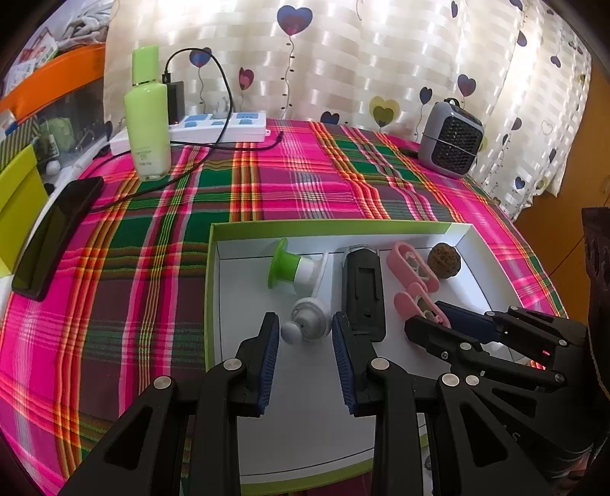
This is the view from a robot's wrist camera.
Tell me how far into the scene pixel x=122, y=232 sits, measured from the camera.
[a] 4.1 inches
[b] 6.3 inches
=> [b] 6.3 inches
Tell me how far into the scene pixel x=191, y=227 sits, measured from the camera.
[a] 6.9 inches
[b] 4.7 inches
=> [a] 6.9 inches
Tell me how far into the scene pixel x=313, y=295 sits, measured from the camera.
[a] 9.6 inches
[b] 17.3 inches
[c] 5.3 inches
=> [c] 5.3 inches
Tell me how far into the scene pixel x=198, y=207 sits, measured from the camera.
[a] 3.5 inches
[b] 7.6 inches
=> [b] 7.6 inches
Tell me how far into the scene pixel x=315, y=333 sits, measured from the camera.
[a] 9.6 inches
[b] 2.3 inches
[c] 19.4 inches
[d] 4.7 inches
=> [d] 4.7 inches
